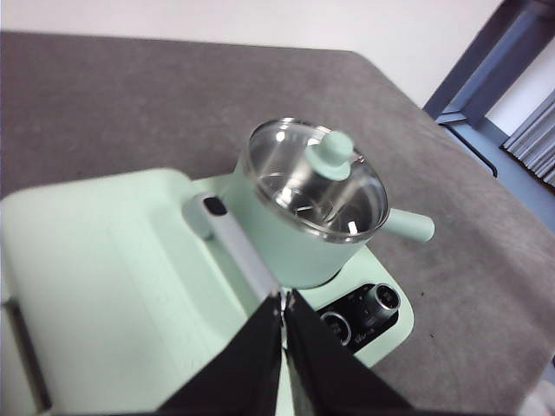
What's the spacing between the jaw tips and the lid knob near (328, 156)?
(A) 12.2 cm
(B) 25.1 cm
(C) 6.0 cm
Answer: B
